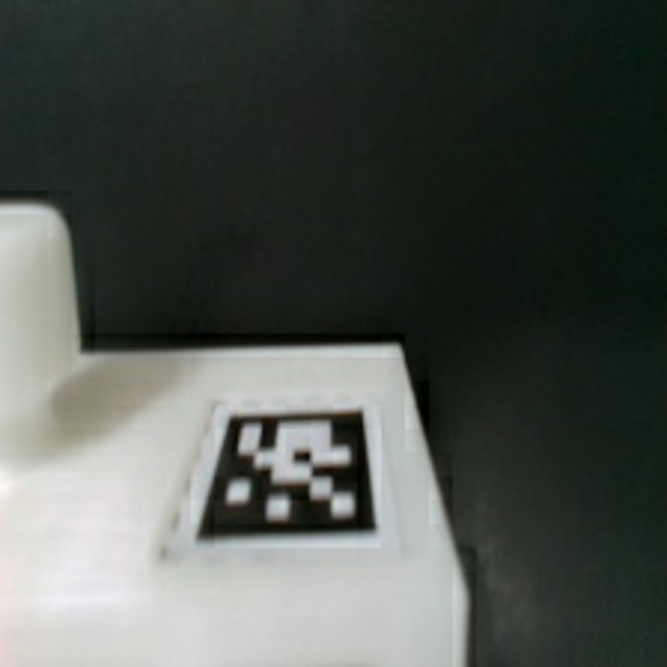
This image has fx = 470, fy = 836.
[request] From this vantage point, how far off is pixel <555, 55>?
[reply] About 3.5 inches.
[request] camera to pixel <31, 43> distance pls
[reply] Around 3.5 inches.
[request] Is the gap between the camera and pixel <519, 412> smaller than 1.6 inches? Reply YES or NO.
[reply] NO
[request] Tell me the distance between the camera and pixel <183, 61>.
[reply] It's roughly 3.5 inches from the lens.
